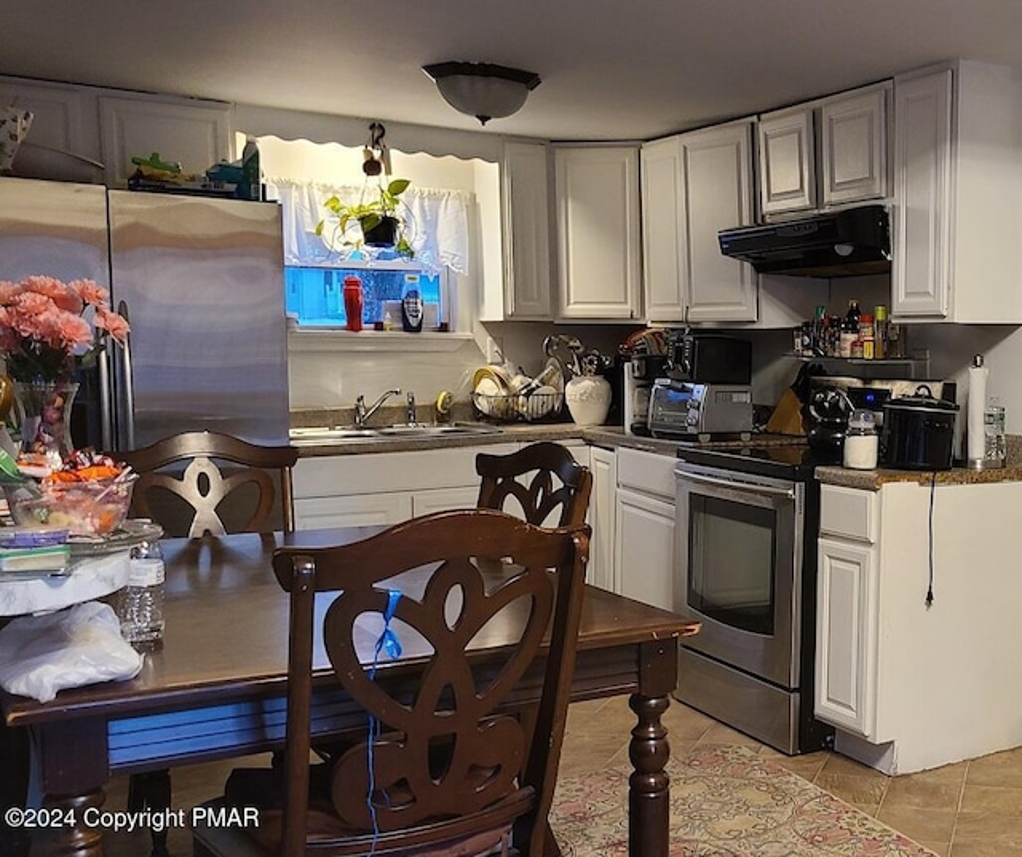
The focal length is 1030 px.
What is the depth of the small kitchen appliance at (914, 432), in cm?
307.8
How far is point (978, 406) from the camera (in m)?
3.30
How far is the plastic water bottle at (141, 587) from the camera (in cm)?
160.2
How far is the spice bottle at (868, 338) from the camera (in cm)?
361.5
